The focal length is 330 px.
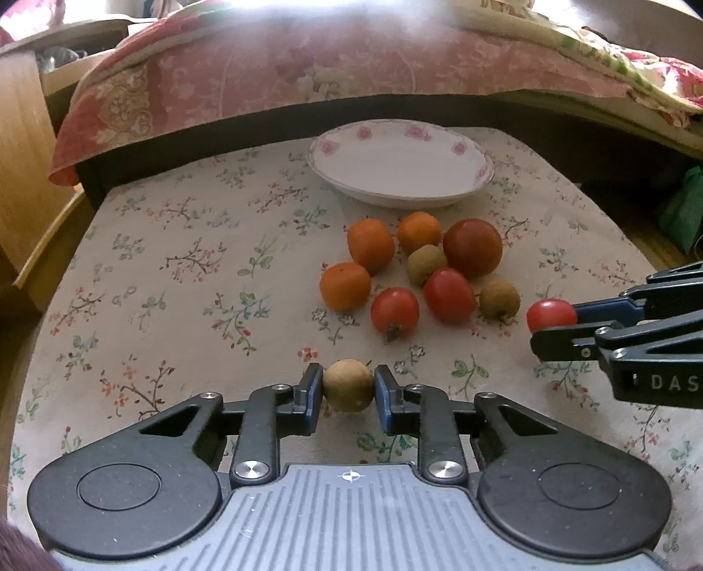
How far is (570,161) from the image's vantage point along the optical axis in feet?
1.675

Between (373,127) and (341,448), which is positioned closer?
(341,448)

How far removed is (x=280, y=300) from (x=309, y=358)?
0.164 ft

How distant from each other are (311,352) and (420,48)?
41.0cm

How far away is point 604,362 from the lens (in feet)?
0.345

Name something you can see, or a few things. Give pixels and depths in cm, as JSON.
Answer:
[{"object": "pink patterned quilt", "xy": [286, 79], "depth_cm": 33.0}, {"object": "flowered bench", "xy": [176, 272], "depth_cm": 23.6}, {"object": "small round tan-brown longan", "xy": [348, 385], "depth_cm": 14.2}]

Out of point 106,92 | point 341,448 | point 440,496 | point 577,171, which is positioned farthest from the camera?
point 577,171

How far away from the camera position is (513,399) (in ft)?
0.552

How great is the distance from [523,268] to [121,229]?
38.3 centimetres

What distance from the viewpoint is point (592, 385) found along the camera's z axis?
0.550 feet

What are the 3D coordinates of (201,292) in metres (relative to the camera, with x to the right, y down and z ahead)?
(-0.109, -0.003, 0.222)

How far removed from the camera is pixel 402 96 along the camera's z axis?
374mm

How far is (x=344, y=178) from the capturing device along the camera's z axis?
30.5 centimetres

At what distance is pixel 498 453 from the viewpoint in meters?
0.067

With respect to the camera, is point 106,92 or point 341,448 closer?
point 341,448

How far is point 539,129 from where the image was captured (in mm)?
449

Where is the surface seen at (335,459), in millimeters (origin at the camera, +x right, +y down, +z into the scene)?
(-8, 81, 150)

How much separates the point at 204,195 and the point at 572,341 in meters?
0.344
